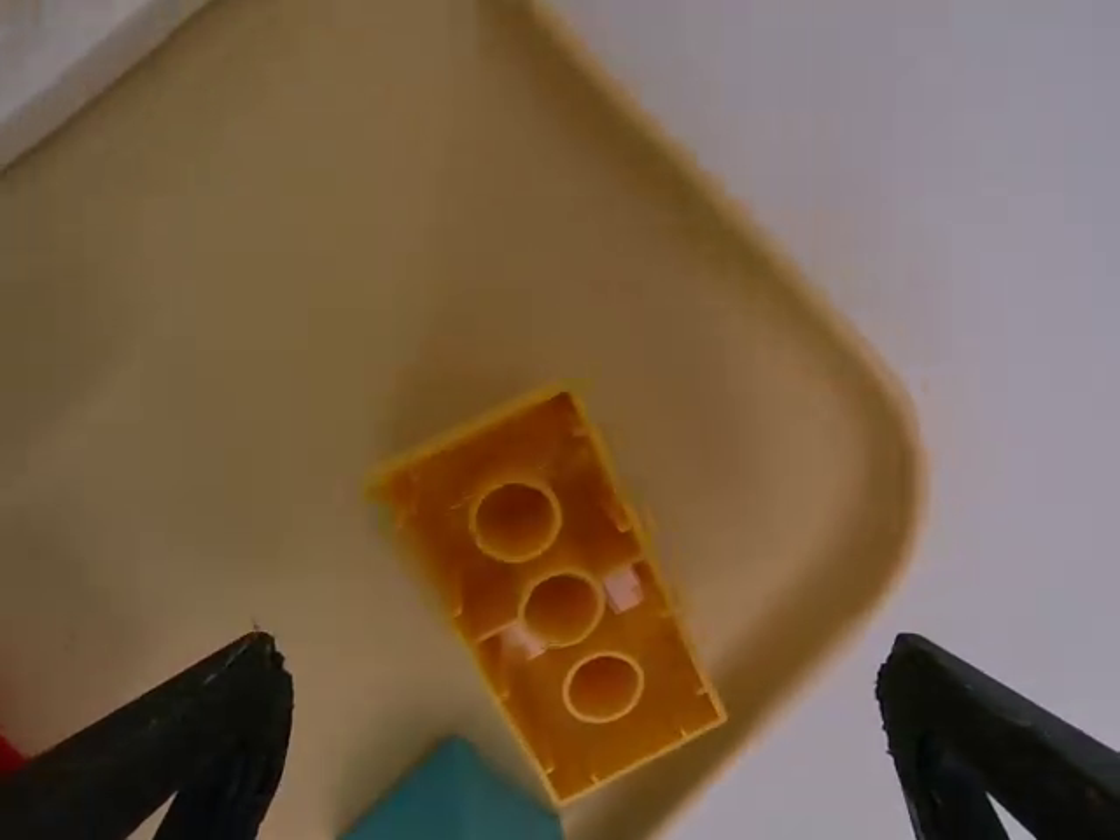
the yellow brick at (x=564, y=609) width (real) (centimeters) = 3.2
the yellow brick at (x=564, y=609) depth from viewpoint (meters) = 0.105
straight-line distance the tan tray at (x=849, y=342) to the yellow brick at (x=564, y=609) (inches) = 2.7
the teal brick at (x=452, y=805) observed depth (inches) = 4.7
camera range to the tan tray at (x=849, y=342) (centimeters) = 12.2
